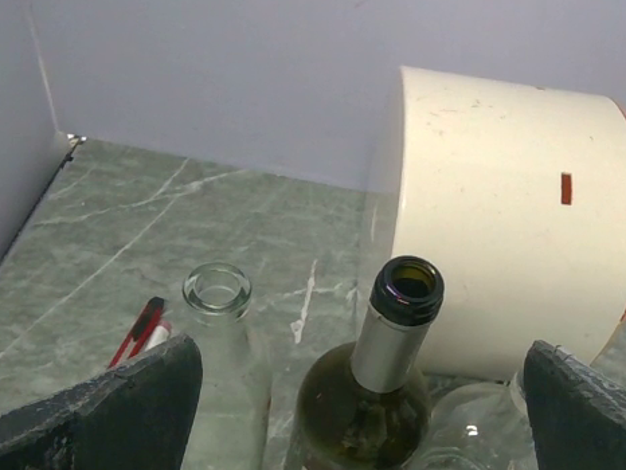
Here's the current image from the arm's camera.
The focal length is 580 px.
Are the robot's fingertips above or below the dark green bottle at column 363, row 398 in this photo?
above

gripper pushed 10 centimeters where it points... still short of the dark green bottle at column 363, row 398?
nope

